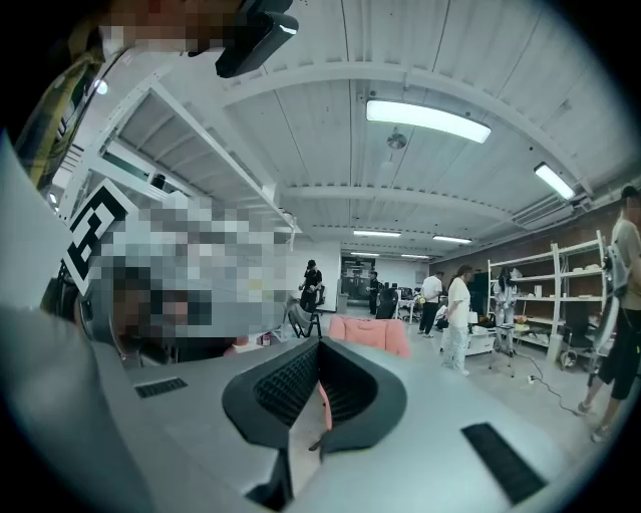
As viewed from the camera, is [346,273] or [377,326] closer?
[377,326]

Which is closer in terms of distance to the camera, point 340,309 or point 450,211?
point 450,211

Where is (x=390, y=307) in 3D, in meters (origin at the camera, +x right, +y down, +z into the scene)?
(0.789, 0.572, 1.553)

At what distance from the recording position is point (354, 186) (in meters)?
2.626

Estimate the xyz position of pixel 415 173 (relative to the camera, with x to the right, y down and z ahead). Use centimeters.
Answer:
(150.4, -133.8, 200.3)

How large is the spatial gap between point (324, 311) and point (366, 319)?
447.3cm

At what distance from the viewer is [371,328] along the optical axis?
118.4 centimetres

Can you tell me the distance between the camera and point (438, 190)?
2232 mm

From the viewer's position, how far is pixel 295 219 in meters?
2.122

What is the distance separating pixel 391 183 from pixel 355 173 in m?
0.680

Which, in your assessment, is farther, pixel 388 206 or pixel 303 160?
pixel 388 206

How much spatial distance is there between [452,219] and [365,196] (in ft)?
8.527

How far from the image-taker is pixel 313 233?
16.390 ft

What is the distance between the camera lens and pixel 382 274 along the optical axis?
17.713 feet

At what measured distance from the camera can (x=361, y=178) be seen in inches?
94.11

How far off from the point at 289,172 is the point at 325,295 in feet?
13.705

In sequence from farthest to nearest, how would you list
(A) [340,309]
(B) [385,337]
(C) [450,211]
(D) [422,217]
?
(A) [340,309] → (D) [422,217] → (C) [450,211] → (B) [385,337]

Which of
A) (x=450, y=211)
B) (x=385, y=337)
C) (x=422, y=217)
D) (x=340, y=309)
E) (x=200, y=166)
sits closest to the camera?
(x=200, y=166)

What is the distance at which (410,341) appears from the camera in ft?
9.033

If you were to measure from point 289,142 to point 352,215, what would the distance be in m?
2.472

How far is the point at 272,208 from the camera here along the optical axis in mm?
1487

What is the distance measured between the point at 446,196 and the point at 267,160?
10.733 feet

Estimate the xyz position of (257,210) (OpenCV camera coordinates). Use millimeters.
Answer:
(-696, -512, 1568)
